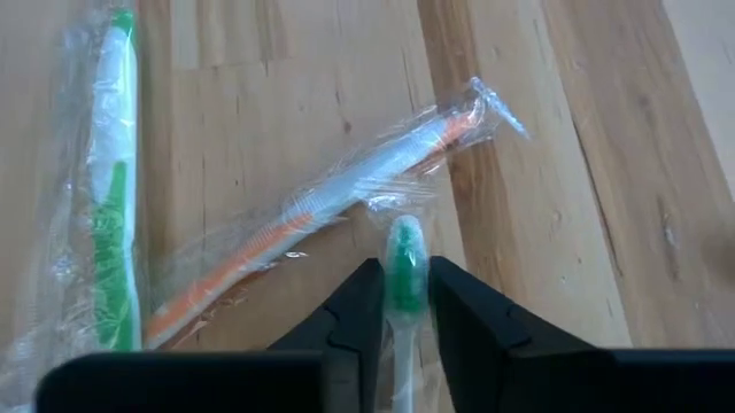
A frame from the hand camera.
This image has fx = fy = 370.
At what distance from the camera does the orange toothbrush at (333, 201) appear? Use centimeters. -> That's 10.7 cm.
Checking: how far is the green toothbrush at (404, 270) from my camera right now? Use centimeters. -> Maybe 9.9 cm.
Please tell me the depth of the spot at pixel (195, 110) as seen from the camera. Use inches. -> Depth: 4.7 in.
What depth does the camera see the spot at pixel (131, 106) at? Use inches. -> I'd estimate 4.5 in.
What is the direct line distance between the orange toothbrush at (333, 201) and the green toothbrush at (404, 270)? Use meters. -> Looks like 0.028 m.
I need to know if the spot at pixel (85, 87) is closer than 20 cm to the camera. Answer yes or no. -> Yes.
